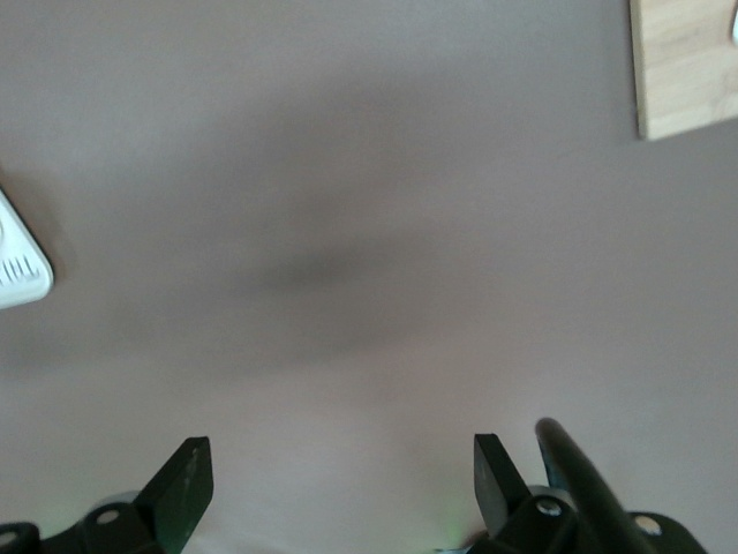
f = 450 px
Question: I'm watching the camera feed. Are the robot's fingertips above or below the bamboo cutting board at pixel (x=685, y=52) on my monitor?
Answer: below

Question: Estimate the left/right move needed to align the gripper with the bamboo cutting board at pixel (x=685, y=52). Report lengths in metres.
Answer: right by 0.238 m

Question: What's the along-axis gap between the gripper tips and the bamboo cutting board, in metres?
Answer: roughly 0.176 m

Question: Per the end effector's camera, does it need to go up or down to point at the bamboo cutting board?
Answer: up

